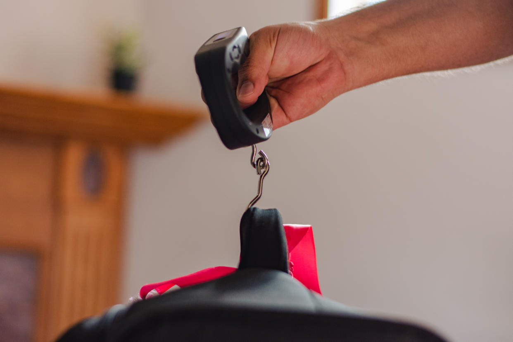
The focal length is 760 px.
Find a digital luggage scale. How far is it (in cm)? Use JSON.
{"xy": [224, 91], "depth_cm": 68.5}
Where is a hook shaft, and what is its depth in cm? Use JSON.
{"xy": [260, 171], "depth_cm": 75.2}
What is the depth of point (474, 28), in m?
0.914
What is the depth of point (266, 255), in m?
0.601
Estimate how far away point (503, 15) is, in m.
0.901
